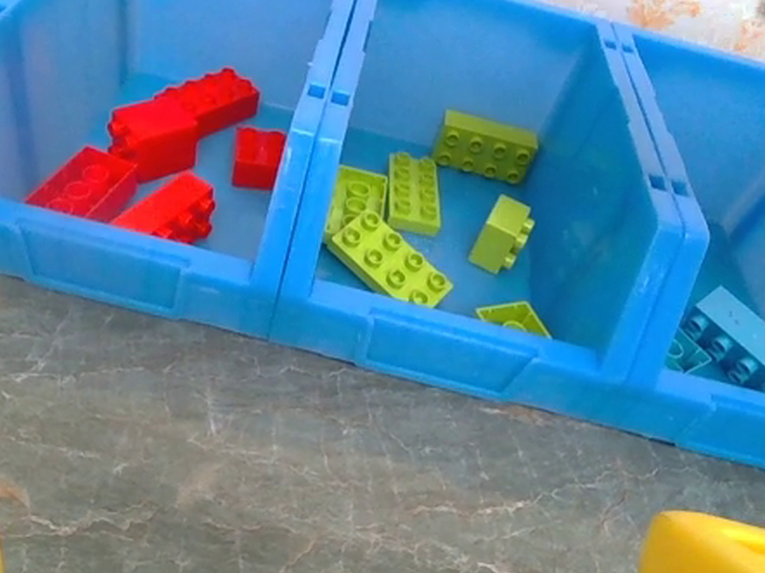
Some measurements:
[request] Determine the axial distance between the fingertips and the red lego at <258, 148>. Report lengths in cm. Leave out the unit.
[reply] 33.9
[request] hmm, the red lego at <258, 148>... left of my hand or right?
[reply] left
